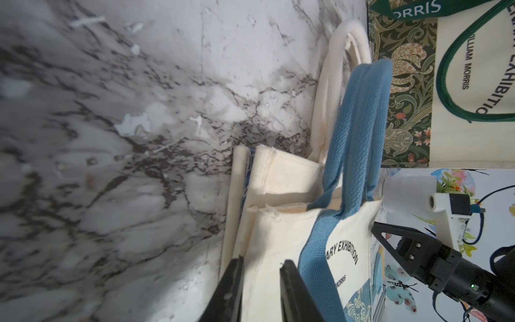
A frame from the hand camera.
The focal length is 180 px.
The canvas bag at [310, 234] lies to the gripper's right.
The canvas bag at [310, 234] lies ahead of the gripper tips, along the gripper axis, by 38 millimetres.
